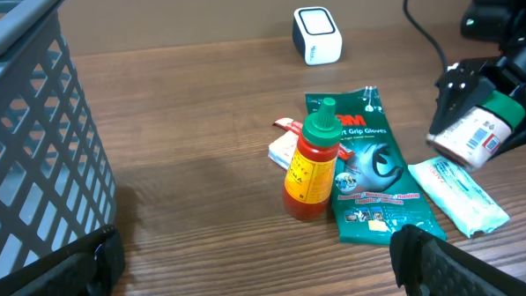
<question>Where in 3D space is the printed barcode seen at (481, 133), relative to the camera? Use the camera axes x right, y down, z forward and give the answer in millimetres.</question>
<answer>(247, -6, 318)</answer>
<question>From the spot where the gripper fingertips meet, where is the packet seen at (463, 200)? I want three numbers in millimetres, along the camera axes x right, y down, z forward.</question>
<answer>(268, 48, 280)</answer>
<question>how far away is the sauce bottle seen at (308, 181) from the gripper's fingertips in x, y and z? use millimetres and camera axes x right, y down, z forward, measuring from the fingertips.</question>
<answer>(54, 15, 230)</answer>
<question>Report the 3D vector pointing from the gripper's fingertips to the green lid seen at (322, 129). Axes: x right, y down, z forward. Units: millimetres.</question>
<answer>(62, -43, 192)</answer>
